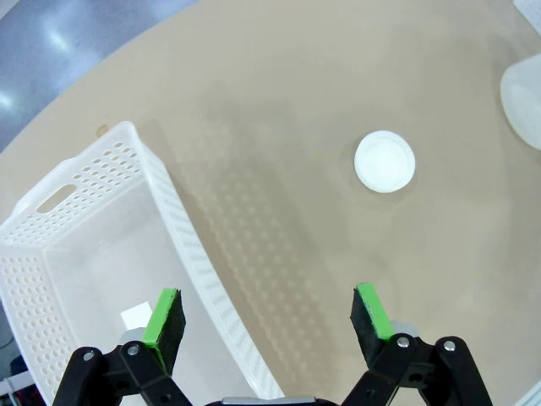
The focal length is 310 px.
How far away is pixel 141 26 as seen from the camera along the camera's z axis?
4.290ft

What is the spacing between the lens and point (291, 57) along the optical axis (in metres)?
0.283

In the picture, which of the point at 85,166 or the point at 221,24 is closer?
the point at 85,166

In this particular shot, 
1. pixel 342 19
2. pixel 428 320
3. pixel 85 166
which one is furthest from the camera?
pixel 342 19

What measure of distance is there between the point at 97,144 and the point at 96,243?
11.8 cm

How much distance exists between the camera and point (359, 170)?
25.4 centimetres

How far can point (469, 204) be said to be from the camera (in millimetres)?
248

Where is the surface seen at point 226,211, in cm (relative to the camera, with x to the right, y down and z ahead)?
(-3.7, 0.3, 26.9)

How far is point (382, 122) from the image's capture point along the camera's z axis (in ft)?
0.872

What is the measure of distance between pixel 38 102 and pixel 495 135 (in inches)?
78.58

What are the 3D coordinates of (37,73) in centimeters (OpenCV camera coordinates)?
(-145.5, -85.1, 138.5)

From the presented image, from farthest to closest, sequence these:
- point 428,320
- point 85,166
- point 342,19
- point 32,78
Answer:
point 32,78
point 342,19
point 428,320
point 85,166

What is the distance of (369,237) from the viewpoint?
10.00 inches

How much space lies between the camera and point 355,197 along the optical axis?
260 millimetres

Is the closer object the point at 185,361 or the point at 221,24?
the point at 185,361

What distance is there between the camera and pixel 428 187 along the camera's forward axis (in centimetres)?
25.4

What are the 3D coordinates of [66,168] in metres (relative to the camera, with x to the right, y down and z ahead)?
(-0.164, -0.032, 0.209)

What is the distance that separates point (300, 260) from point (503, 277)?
0.682 ft

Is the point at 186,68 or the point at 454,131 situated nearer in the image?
the point at 454,131

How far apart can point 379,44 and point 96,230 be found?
1.155 ft

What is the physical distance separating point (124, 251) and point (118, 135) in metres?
0.118

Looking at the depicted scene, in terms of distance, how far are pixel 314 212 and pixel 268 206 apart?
4.1 cm

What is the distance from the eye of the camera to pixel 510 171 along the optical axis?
9.70 inches
